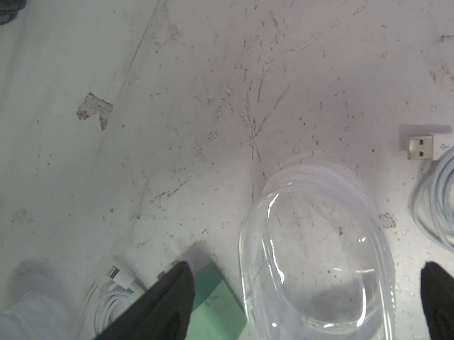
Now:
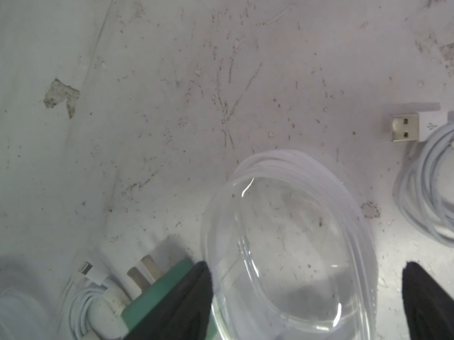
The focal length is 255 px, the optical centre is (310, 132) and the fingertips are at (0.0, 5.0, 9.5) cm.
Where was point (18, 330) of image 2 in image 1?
[44, 332]
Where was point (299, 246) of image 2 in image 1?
[319, 253]
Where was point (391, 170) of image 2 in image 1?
[407, 185]
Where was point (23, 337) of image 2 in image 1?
[49, 338]
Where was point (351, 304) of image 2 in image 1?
[368, 307]
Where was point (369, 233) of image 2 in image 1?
[385, 242]
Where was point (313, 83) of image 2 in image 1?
[336, 105]
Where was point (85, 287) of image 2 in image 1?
[110, 291]
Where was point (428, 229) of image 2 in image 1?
[440, 239]
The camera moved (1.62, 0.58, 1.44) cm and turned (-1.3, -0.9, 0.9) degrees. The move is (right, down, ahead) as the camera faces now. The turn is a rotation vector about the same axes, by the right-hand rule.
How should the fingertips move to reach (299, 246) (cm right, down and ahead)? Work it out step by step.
Match in image 1: (319, 253)
Lens distortion: small
Without the rotation = (319, 253) rotated by (1.3, 0.9, -0.9) degrees = (325, 246)
Shift in x = 325 - 299 = 26 px
Pixels from centre = 325 - 310 = 15 px
Depth = (focal length * move right - pixels from centre * move ahead) / shift = (255 * 1.62 - 15 * 1.44) / 26 = (413.1 - 21.6) / 26 = 391.5 / 26 = 15.1 cm
Right of the camera ~ -0.6 cm
Down from the camera ~ 6.2 cm
From the fingertips = (right, down, depth) - fingertips = (-0.6, 6.2, 15.1) - (0.0, 5.0, 9.5) = (-0.6, 1.2, 5.6) cm
Between the fingers? no
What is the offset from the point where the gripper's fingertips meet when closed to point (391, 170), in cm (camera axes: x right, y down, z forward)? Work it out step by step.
Match in image 1: (407, 185)
Lens distortion: small
Without the rotation = (407, 185) rotated by (1.3, 0.9, -0.9) degrees = (412, 178)
Shift in x = 412 - 391 = 21 px
Pixels from centre = 412 - 310 = 102 px
Depth = (focal length * move right - pixels from centre * move ahead) / shift = (255 * 1.62 - 102 * 1.44) / 21 = (413.1 - 146.88) / 21 = 266.22 / 21 = 12.7 cm
Right of the camera = (x - centre x) * depth / focal length = (391 - 310) * 12.7 / 255 = 4.0 cm
Down from the camera = (y - centre y) * depth / focal length = (170 - 132) * 12.7 / 255 = 1.9 cm
From the fingertips = (right, down, depth) - fingertips = (4.0, 1.9, 12.7) - (0.0, 5.0, 9.5) = (4.0, -3.1, 3.2) cm
Between the fingers? no
